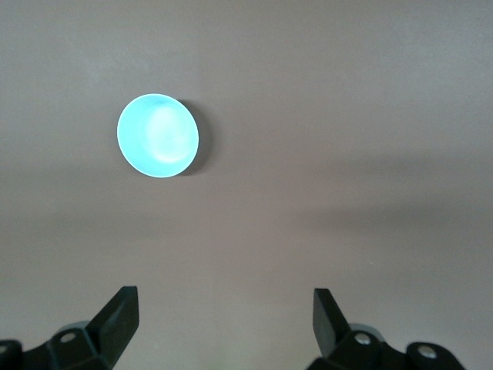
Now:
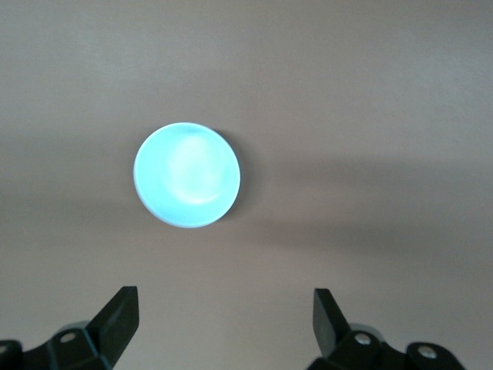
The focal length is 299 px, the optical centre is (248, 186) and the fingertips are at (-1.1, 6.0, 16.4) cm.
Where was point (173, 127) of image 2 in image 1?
[145, 98]
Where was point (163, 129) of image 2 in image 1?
[137, 100]
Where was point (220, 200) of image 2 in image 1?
[188, 157]
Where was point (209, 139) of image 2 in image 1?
[174, 108]
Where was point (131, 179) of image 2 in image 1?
[115, 145]
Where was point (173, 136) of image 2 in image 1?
[147, 107]
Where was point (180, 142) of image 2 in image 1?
[153, 113]
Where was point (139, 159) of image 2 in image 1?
[120, 126]
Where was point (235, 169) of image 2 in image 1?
[195, 130]
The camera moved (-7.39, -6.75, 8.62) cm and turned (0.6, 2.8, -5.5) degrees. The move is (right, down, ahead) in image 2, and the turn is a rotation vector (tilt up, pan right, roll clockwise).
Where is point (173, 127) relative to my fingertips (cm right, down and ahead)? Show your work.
In image 1: (145, 98)
Lens distortion: small
With the camera's turn undone = (145, 98) rotated by (-0.6, -2.8, 5.5) degrees = (138, 90)
Parallax in y = 90 - 127 = -37 px
Pixels from centre = 90 - 186 = -96 px
Depth = (focal length * move down - pixels from centre * move ahead) / parallax = (299 * (-6.75) - (-96) * 8.62) / (-37) = (-2018.25 - (-827.52)) / (-37) = -1190.73 / (-37) = 32.2 cm
Right of the camera = (x - centre x) * depth / focal length = (173 - 248) * 32.2 / 299 = -8.1 cm
Down from the camera = (y - centre y) * depth / focal length = (127 - 186) * 32.2 / 299 = -6.4 cm
Offset = (right, down, depth) - fingertips = (-8.1, -6.4, 32.2) - (-1.1, 6.0, 16.4) = (-7.0, -12.4, 15.8) cm
Between the fingers? no
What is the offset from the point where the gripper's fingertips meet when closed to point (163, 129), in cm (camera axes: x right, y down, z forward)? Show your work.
In image 1: (137, 100)
Lens distortion: small
With the camera's turn undone = (137, 100) rotated by (-0.6, -2.8, 5.5) degrees = (129, 91)
Parallax in y = 91 - 129 = -38 px
Pixels from centre = 91 - 186 = -95 px
Depth = (focal length * move down - pixels from centre * move ahead) / parallax = (299 * (-6.75) - (-95) * 8.62) / (-38) = (-2018.25 - (-818.9)) / (-38) = -1199.35 / (-38) = 31.6 cm
Right of the camera = (x - centre x) * depth / focal length = (163 - 248) * 31.6 / 299 = -9.0 cm
Down from the camera = (y - centre y) * depth / focal length = (129 - 186) * 31.6 / 299 = -6.0 cm
Offset = (right, down, depth) - fingertips = (-9.0, -6.0, 31.6) - (-1.1, 6.0, 16.4) = (-7.9, -12.0, 15.2) cm
Between the fingers? no
